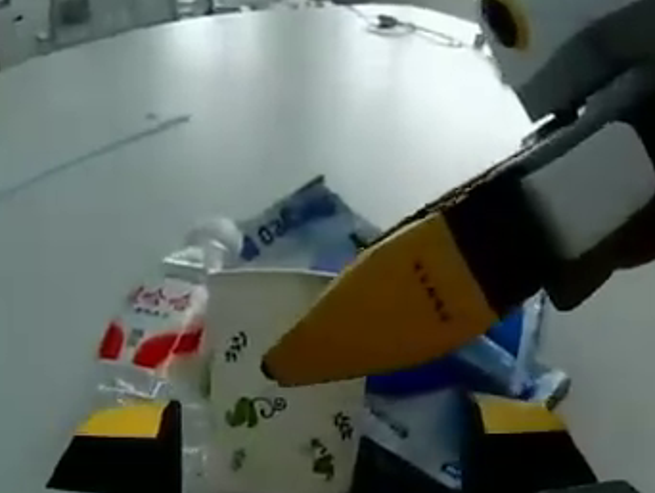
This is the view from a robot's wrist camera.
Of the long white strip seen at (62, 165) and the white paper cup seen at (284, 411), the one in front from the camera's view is the white paper cup.
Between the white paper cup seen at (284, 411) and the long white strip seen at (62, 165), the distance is 348 mm.
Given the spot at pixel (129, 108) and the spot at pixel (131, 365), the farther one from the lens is the spot at pixel (129, 108).
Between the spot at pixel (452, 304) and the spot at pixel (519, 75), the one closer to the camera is the spot at pixel (452, 304).
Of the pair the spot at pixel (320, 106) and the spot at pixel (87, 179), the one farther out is the spot at pixel (320, 106).
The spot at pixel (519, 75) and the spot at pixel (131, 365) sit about 185 mm from each other.
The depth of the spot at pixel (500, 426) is 90 mm.
